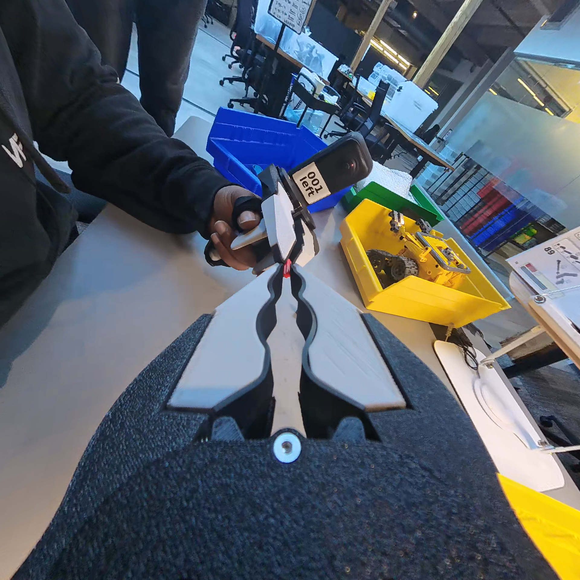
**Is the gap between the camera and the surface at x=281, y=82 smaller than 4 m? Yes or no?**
Yes

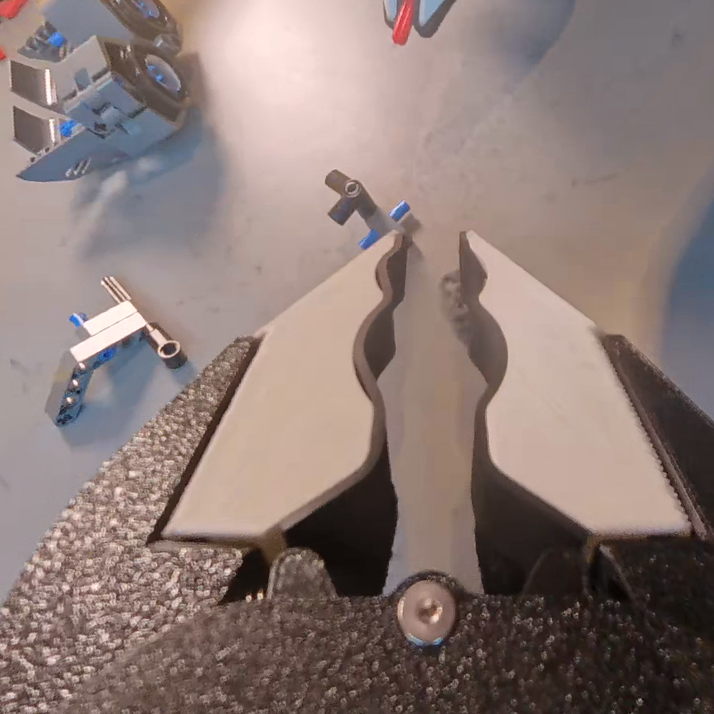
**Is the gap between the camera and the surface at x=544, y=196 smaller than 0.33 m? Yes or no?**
Yes

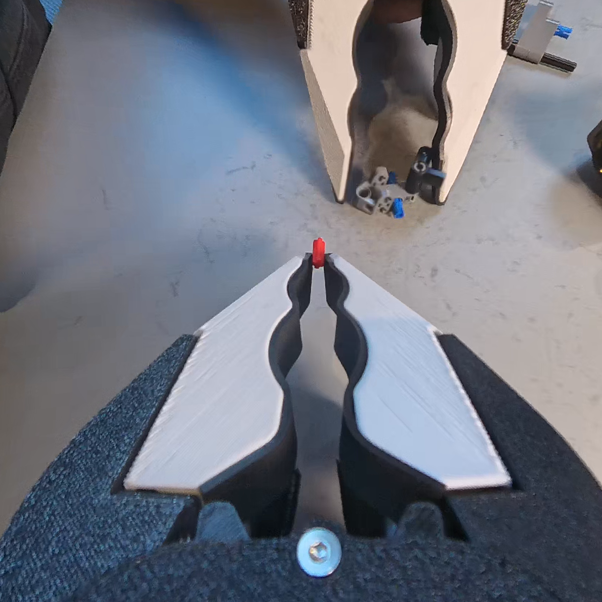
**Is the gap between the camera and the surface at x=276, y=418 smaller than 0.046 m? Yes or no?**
No

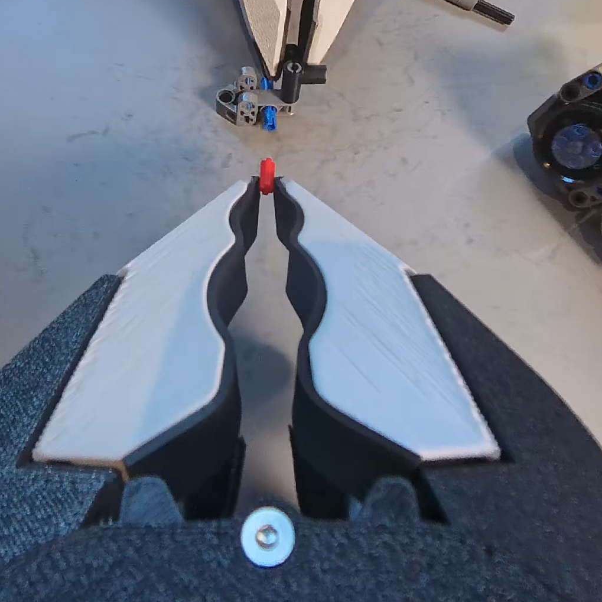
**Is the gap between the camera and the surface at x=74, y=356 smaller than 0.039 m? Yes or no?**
No

